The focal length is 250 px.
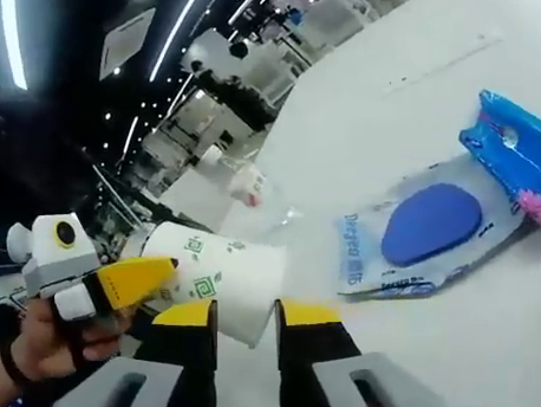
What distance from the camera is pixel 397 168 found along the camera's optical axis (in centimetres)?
29.7

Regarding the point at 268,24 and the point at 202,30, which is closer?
the point at 268,24

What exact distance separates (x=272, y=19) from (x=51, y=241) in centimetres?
355.4

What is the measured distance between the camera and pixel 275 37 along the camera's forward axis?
9.517 ft

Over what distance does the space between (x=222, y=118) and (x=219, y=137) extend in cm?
43.7

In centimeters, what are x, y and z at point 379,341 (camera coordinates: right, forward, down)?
(10.1, 18.5, 12.3)

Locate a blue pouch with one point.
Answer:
(523, 146)

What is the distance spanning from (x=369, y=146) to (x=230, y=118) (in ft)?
15.067

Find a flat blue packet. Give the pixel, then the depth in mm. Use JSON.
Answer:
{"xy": [429, 228], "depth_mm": 202}

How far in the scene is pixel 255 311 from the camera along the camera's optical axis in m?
0.122

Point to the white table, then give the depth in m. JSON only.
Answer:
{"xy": [417, 92], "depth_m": 0.337}

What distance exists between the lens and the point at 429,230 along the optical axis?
202 mm

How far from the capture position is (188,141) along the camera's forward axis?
489.8cm

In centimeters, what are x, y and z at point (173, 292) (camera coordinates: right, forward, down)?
(-5.4, 12.8, 5.1)

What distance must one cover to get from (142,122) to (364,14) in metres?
4.651

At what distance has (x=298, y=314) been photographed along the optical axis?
96 millimetres

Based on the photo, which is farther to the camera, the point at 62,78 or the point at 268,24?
the point at 268,24

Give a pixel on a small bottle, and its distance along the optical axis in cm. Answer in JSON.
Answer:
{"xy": [246, 185], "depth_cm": 38.2}

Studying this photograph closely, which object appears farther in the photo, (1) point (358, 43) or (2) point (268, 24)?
(2) point (268, 24)

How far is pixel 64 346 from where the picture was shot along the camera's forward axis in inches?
5.57

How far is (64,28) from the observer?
4.387 ft
